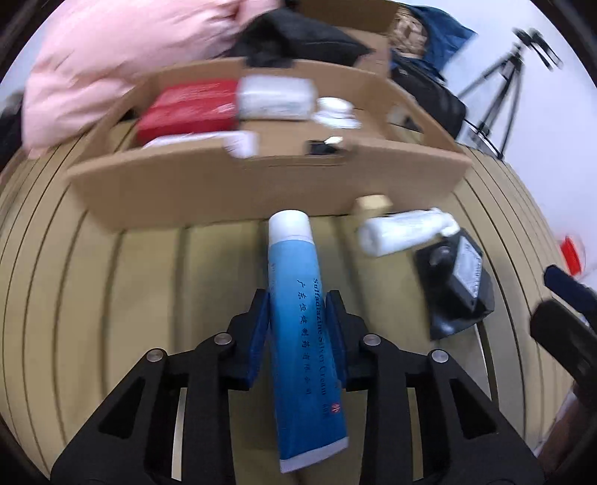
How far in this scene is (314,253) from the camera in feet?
0.430

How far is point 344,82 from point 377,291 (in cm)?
26.6

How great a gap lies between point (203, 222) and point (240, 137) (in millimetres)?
79

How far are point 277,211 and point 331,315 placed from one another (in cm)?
8.6

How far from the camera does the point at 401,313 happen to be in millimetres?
137

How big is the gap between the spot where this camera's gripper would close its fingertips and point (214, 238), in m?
0.067

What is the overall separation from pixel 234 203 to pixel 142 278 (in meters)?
0.081

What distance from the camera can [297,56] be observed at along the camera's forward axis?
0.243 m

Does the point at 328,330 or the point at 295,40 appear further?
the point at 295,40

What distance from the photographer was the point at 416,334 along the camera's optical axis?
0.130 m

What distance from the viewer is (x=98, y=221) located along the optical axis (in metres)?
0.133

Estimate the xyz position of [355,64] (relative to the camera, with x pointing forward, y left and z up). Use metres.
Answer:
(0.259, -0.087, 0.253)

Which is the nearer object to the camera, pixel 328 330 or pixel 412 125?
pixel 328 330

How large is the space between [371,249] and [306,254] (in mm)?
52

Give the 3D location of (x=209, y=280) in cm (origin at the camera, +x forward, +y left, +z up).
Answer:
(13.2, 5.3, -2.7)

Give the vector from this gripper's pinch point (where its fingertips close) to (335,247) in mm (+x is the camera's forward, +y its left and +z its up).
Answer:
(28, -28, 28)

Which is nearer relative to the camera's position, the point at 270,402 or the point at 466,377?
the point at 466,377

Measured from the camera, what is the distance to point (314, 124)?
243mm

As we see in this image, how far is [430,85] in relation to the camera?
0.299 m

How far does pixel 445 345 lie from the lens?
0.416ft

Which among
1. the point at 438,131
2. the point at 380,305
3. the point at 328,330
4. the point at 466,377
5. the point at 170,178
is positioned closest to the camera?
the point at 466,377

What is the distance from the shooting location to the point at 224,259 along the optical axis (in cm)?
14.2

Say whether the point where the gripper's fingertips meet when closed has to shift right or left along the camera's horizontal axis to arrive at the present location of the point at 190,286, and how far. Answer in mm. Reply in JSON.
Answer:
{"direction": "left", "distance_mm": 64}

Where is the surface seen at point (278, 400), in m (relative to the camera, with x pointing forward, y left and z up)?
(0.083, 0.008, -0.072)

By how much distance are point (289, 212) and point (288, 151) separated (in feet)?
0.298

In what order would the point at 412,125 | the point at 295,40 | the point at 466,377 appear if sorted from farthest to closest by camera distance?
the point at 412,125 → the point at 295,40 → the point at 466,377

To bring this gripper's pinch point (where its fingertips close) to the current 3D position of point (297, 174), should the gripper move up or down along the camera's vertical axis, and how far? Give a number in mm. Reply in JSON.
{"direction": "up", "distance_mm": 71}
